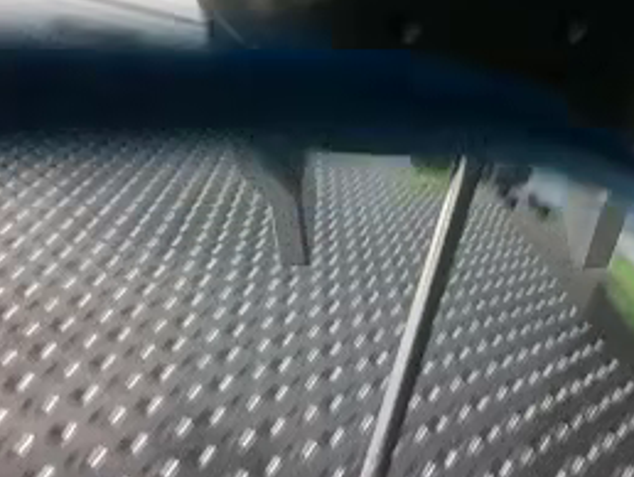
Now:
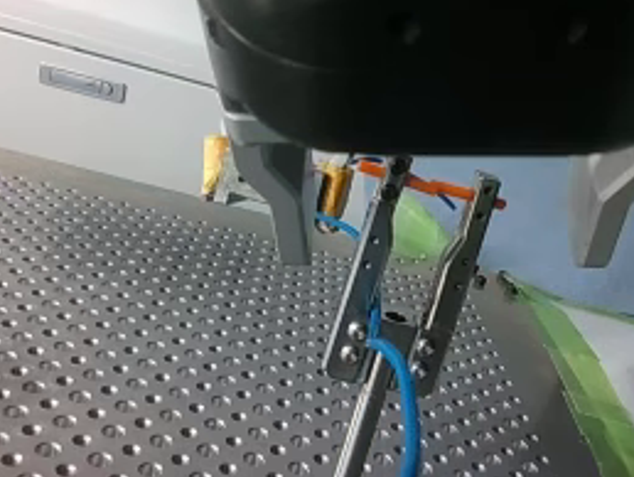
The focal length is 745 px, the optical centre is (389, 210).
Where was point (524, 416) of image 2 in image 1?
[572, 310]
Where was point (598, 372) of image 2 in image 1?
out of view
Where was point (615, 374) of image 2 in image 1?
out of view
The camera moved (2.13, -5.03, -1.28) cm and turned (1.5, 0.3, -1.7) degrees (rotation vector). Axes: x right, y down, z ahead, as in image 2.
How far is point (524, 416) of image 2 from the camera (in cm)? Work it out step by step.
Same point in image 1: (572, 310)
Lens distortion: small
With the camera's turn undone = (572, 310) rotated by (-1.5, -0.3, 1.7) degrees = (565, 335)
Shift in y = 335 - 416 = -81 px
Pixels from centre = 335 - 210 = 125 px
Depth = (focal length · move down - pixels from centre · move ahead) / shift = (745 · (-5.03) - 125 · (-1.28)) / (-81) = (-3747.35 - (-160)) / (-81) = -3587.35 / (-81) = 44.3 cm
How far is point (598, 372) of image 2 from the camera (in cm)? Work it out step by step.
Same point in image 1: out of view, so can't triangulate
Estimated depth ≈ 54.1 cm
